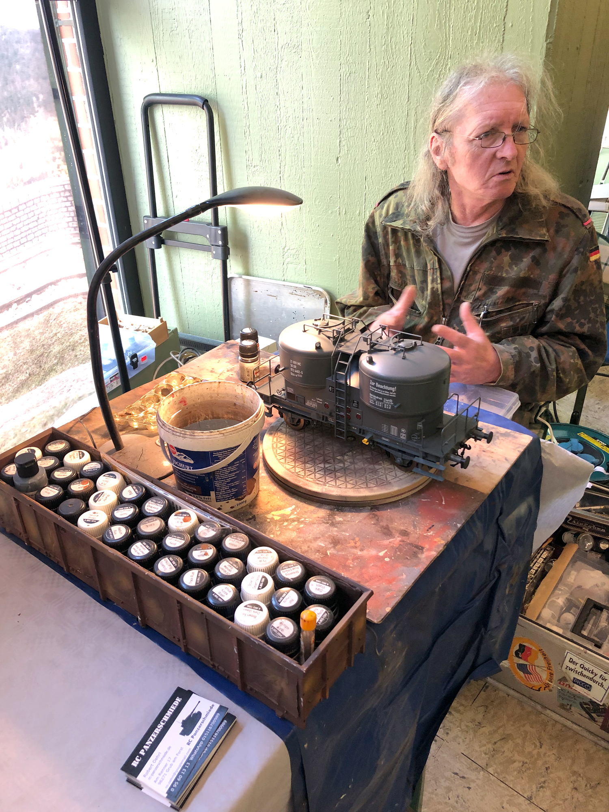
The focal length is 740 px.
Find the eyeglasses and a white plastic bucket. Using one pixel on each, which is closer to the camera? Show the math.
Eyeglasses: at (501, 136), depth ≈ 116.9 cm
White plastic bucket: at (213, 447), depth ≈ 76.7 cm
Compare the depths: 76.7 < 116.9
Closer: white plastic bucket
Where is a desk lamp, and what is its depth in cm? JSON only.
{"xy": [109, 264], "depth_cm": 76.7}
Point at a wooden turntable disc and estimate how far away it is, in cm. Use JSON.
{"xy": [333, 467], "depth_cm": 88.2}
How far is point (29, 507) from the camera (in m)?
0.766
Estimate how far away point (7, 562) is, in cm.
78.6
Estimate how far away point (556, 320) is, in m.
1.248
